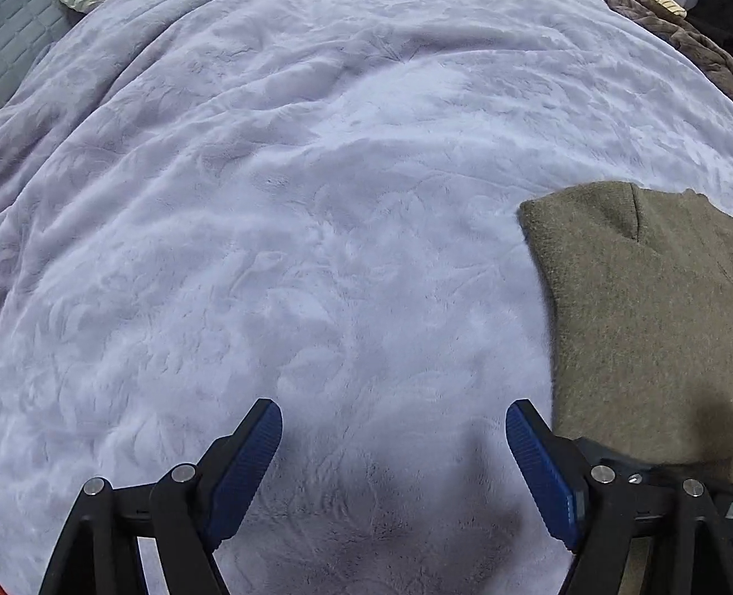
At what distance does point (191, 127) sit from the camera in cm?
23.7

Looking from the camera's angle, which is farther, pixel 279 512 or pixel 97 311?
pixel 97 311

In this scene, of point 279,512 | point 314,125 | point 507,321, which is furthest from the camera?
point 314,125

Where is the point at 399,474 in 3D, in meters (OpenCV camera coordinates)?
(0.014, 0.080, 0.142)

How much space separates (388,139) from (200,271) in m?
0.147

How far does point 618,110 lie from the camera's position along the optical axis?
0.747 ft

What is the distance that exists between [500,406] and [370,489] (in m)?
0.073

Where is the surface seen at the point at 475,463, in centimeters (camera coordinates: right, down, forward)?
(5.0, 7.7, 14.1)

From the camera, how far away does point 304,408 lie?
0.157 metres

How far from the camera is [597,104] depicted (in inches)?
8.93

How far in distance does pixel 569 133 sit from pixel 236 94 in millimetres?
285

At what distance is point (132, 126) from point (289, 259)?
0.248m

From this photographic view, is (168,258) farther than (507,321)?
Yes

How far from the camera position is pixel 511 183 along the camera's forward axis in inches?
7.80

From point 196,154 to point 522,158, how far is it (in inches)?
9.29

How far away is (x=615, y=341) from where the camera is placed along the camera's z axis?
0.154 m

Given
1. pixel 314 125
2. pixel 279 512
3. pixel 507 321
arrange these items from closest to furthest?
pixel 279 512, pixel 507 321, pixel 314 125

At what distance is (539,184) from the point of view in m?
0.197

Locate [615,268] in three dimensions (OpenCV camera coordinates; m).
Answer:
(0.151, -0.019, 0.170)

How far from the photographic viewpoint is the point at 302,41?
0.296 meters

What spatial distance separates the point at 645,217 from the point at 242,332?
0.273 m

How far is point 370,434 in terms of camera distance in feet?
0.494
